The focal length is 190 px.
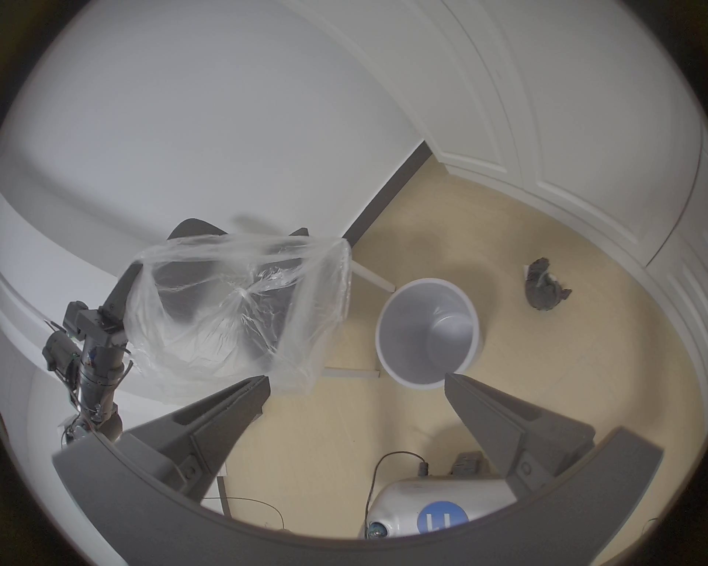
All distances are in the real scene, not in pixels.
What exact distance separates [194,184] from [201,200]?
2.92 inches

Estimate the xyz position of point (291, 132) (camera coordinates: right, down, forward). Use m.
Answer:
(-0.247, -0.600, 0.608)

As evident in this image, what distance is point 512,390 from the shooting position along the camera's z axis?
35.5cm

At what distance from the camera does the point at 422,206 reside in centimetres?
79.1

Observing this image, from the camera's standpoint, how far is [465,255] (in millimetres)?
579

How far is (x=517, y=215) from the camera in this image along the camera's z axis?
47.8 cm

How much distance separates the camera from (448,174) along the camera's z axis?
0.734m

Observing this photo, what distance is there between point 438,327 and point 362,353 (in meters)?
0.336

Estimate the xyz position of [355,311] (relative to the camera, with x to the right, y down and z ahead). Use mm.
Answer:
(9, 126, 867)

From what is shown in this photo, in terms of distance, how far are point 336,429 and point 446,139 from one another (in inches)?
47.15

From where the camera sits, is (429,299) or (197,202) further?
(197,202)

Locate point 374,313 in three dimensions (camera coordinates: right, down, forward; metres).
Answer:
(0.087, 0.122, 0.786)

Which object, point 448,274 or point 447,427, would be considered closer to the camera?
point 447,427

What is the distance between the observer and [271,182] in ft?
2.317

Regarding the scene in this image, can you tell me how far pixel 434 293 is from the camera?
0.424m

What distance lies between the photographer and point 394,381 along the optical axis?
1.993 ft

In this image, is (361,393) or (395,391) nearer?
(395,391)

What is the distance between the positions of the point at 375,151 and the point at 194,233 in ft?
2.736

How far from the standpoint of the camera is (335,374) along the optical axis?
20.80 inches

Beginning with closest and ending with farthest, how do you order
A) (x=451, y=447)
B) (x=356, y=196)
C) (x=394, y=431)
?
(x=451, y=447)
(x=394, y=431)
(x=356, y=196)

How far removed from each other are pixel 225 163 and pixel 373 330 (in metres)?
0.904

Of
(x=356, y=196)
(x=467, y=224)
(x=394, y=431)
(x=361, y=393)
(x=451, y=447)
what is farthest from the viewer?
(x=356, y=196)

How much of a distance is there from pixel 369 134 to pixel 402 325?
80.5 cm
